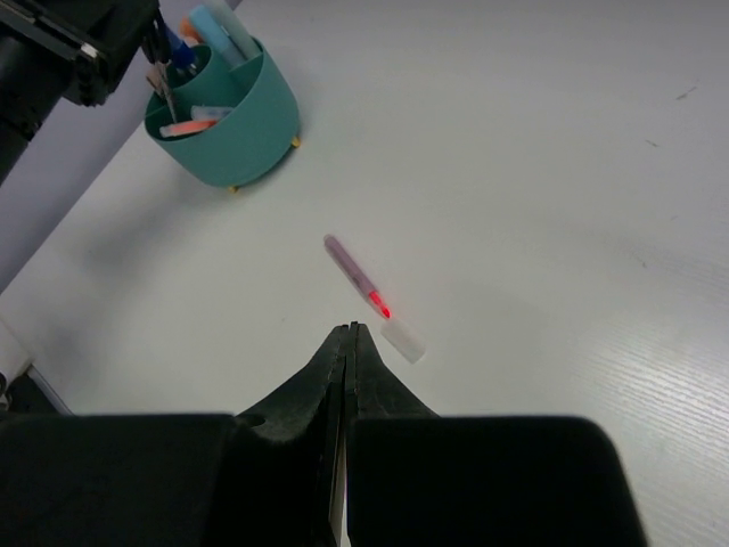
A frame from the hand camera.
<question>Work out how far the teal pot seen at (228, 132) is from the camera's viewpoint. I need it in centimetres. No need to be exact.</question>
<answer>42 centimetres.</answer>
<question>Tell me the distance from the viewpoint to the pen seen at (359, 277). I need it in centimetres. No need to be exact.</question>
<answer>39 centimetres.</answer>
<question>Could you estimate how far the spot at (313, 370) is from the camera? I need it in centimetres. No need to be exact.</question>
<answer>10 centimetres.</answer>
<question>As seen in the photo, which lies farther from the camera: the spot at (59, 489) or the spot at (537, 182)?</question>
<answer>The spot at (537, 182).</answer>
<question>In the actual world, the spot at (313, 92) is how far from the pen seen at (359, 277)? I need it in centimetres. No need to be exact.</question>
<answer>27 centimetres.</answer>
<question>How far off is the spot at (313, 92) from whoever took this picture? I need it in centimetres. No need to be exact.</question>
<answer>54 centimetres.</answer>
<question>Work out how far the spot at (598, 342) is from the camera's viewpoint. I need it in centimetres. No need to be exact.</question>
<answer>30 centimetres.</answer>
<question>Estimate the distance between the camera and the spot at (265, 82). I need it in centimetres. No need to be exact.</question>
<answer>43 centimetres.</answer>
